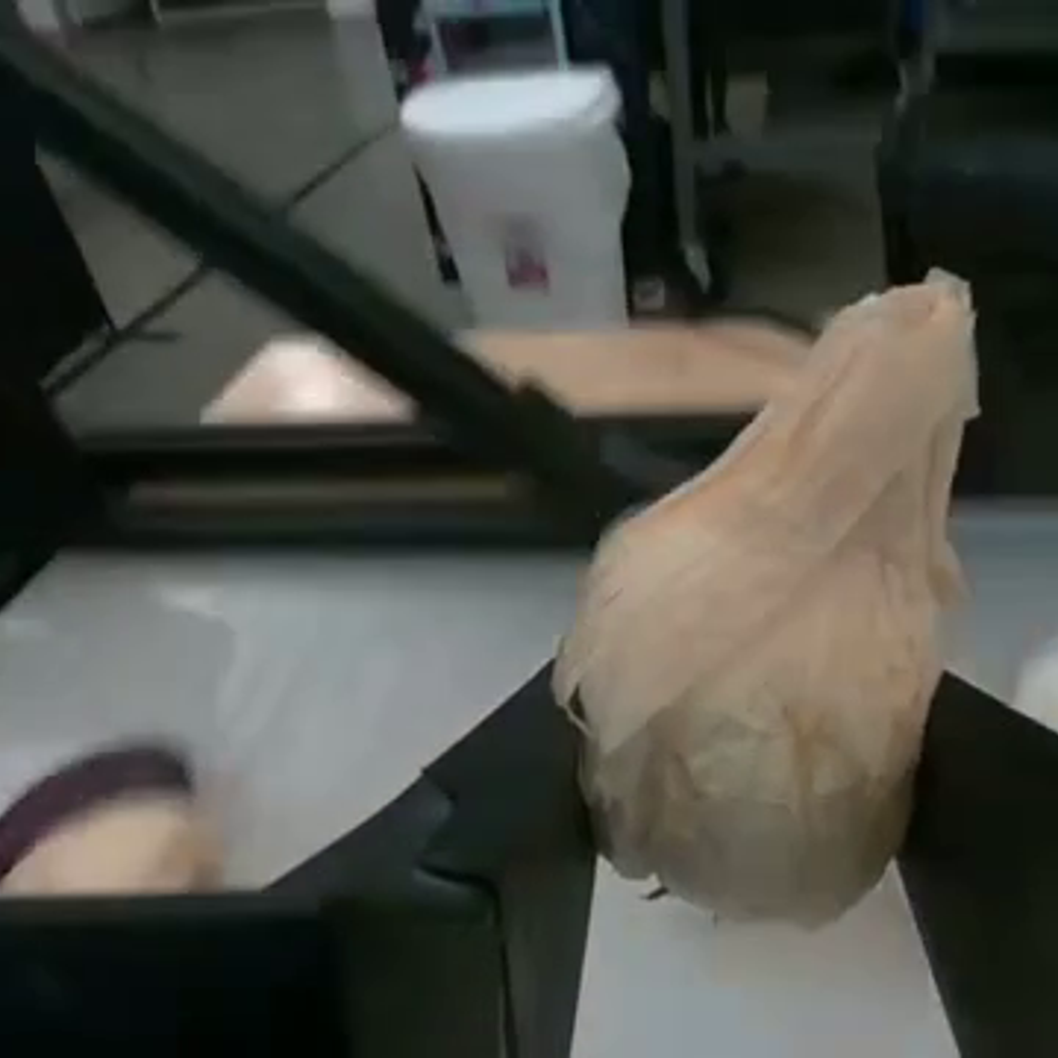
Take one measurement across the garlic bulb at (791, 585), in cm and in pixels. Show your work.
Real span ~ 3.3 cm
Opposite edges: (604, 543), (939, 619)
Apparent span = sqrt((939 - 604)**2 + (619 - 543)**2) = 344 px
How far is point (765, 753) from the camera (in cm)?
8.2
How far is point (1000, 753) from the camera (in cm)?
8.1
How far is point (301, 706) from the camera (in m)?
0.285
